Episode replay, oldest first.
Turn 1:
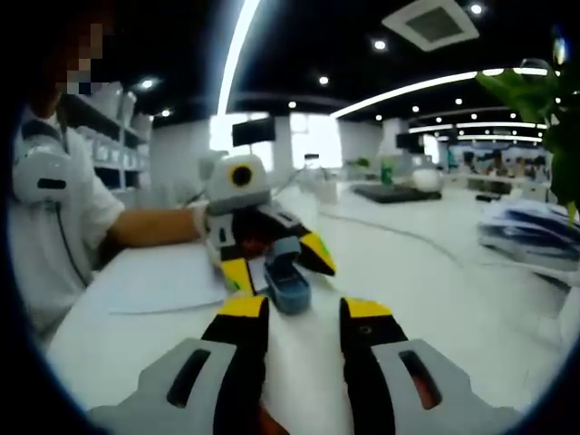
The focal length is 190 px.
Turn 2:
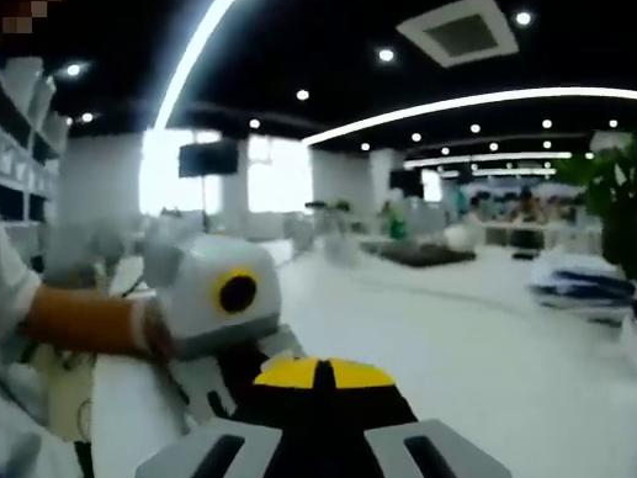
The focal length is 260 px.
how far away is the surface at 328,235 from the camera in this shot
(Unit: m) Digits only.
0.76

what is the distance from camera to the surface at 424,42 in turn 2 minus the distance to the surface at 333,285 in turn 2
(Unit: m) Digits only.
1.41

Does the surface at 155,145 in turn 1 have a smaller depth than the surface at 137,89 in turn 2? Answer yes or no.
No

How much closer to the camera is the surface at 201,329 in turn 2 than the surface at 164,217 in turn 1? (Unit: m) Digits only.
0.17

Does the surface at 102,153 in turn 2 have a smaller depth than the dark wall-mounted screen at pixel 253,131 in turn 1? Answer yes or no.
No

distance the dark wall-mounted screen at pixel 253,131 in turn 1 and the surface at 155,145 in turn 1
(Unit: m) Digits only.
3.23

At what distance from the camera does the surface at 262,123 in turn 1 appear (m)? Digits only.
2.15

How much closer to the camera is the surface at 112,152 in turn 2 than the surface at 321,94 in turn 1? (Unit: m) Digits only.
0.94

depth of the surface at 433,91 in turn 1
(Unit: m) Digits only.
3.18

